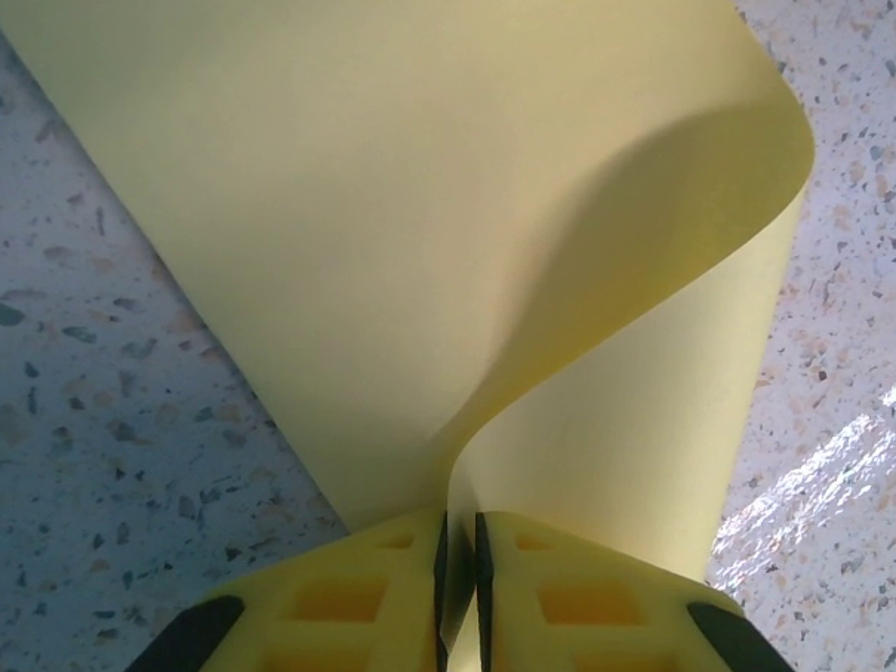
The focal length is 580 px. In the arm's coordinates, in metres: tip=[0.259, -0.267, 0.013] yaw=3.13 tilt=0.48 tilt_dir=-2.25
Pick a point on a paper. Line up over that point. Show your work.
Paper: at (430, 194)
Where the gripper would land: (465, 537)
Gap right in the picture ≈ -0.006 m
Gap up in the picture ≈ 0.054 m
Picture right, in the arm's axes = (cos(yaw), sin(yaw)) = (cos(3.13), sin(3.13)) = (-1.000, 0.012)
Picture up, in the arm's axes = (-sin(yaw), cos(yaw)) = (-0.012, -1.000)
Move = gap right · picture right + gap up · picture up = -0.006 · (-1.000, 0.012) + 0.054 · (-0.012, -1.000) = (0.005, -0.054) m
Target = tip + move = (0.259, -0.267) + (0.005, -0.054) = (0.264, -0.321) m
Distance to move = √(0.005² + (-0.054)²) = 0.054 m
Lined up already (within 0.02 m)? 0.054 ≥ 0.02, so no
